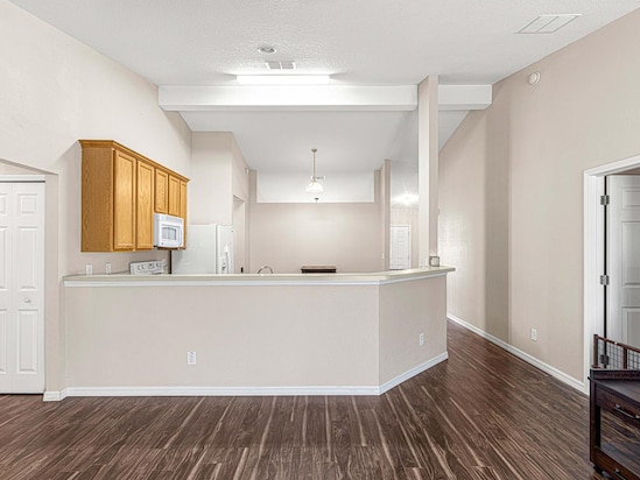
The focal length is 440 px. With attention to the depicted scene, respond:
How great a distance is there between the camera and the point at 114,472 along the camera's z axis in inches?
103

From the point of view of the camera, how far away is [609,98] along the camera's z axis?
12.1 feet

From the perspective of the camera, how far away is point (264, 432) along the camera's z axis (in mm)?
3126

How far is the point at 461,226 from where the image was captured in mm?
7111

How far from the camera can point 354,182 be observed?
1010cm

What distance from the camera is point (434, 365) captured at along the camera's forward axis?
4809mm

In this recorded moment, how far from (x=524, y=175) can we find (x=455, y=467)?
11.5 feet

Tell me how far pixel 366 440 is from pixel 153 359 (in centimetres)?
201

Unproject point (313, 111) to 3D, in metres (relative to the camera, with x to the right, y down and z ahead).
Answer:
(-0.09, -1.72, 5.84)

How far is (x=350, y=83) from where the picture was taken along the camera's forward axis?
17.5 feet

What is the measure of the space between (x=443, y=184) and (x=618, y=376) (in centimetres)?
574

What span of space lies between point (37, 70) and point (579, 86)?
4.70 metres

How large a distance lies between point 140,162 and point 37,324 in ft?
5.95

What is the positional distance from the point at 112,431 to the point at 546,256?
4295 mm

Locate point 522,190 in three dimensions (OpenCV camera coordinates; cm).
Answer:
(233, -57, 504)

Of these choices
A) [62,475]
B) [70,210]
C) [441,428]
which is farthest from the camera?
[70,210]

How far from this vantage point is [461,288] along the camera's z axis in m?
7.20

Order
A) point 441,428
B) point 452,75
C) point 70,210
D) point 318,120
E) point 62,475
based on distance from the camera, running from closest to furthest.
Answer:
point 62,475, point 441,428, point 70,210, point 452,75, point 318,120

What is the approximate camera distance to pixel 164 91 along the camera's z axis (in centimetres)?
554

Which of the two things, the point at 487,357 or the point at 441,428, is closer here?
the point at 441,428

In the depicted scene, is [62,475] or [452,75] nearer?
[62,475]

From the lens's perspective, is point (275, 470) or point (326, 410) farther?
point (326, 410)

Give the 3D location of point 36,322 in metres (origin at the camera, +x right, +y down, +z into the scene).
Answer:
(-2.52, 0.73, 3.89)
